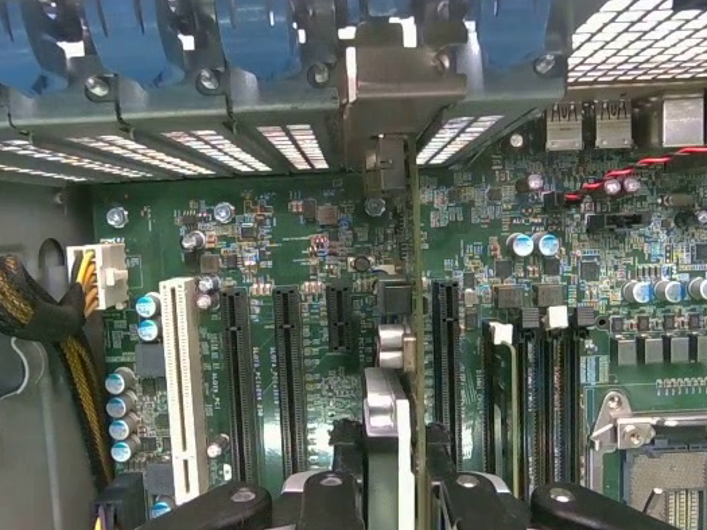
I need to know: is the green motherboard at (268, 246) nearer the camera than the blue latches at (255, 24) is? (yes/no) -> no
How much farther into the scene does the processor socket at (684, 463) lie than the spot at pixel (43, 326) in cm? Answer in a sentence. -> The camera's distance to the processor socket at (684, 463) is greater than its distance to the spot at pixel (43, 326) by 6.2 cm.
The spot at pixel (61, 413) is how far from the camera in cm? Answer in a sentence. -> The spot at pixel (61, 413) appears at a camera distance of 19.3 cm.
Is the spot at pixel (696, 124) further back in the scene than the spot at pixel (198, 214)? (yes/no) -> no
